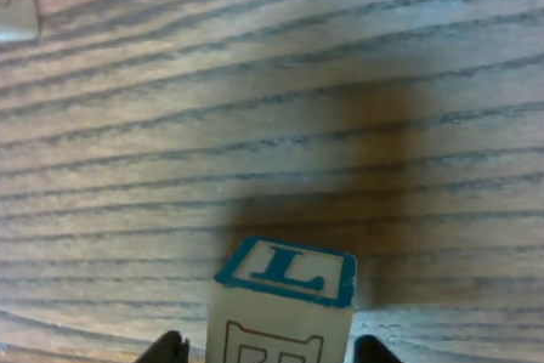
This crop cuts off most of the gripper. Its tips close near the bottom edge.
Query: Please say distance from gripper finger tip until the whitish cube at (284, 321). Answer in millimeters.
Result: 20 millimeters
